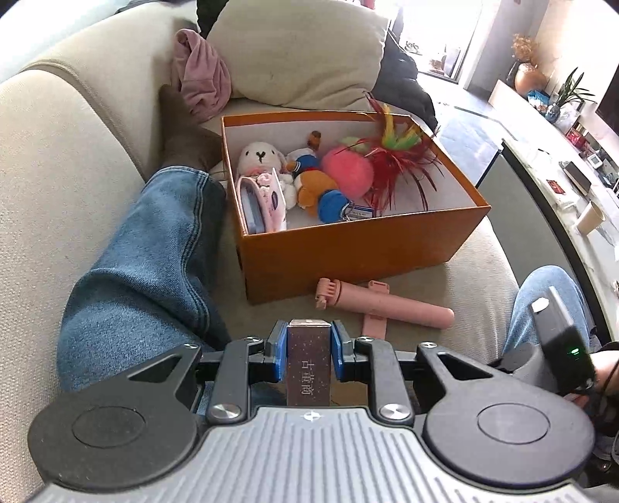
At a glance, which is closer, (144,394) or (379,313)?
(144,394)

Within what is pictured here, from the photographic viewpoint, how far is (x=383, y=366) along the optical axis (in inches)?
3.24

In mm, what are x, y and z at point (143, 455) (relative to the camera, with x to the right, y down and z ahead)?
(-35, 42, 43)

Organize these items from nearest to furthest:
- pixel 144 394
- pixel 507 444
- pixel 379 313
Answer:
1. pixel 507 444
2. pixel 144 394
3. pixel 379 313

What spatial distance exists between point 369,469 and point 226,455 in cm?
3.0

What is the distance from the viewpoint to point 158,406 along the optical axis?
6.0 cm

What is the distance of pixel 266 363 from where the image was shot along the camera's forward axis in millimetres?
97

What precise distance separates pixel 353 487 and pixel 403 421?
0.91 inches

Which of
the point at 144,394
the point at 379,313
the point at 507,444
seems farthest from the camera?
the point at 379,313

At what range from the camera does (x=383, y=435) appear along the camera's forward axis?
55 mm

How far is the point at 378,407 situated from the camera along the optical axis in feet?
0.211

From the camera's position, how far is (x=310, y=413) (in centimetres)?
6.3

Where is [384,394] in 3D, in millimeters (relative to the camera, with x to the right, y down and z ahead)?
(20, 35, 69)

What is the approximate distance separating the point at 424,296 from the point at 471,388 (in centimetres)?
27.2

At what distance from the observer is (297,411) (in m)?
0.063

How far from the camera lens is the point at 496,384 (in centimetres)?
6.4

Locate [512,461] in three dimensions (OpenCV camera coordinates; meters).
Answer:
(0.043, 0.042, 0.037)

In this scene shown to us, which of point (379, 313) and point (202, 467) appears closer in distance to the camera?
point (202, 467)

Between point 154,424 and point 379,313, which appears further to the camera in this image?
point 379,313

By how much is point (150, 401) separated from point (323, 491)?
4.9cm

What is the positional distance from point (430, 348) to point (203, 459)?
0.080m

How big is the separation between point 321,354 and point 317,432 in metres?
0.067

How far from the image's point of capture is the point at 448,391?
2.58 inches
